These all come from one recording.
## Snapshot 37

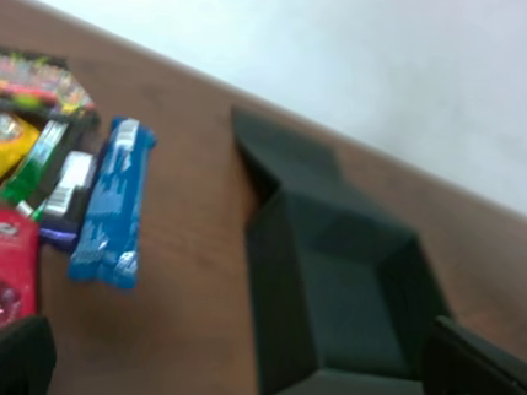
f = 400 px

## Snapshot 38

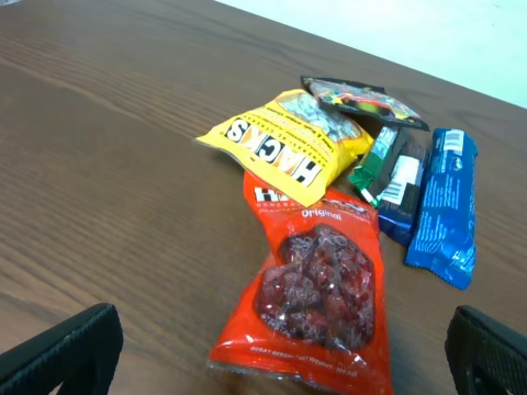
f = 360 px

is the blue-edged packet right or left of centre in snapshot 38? Right.
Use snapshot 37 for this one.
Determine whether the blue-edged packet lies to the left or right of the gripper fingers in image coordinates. Left.
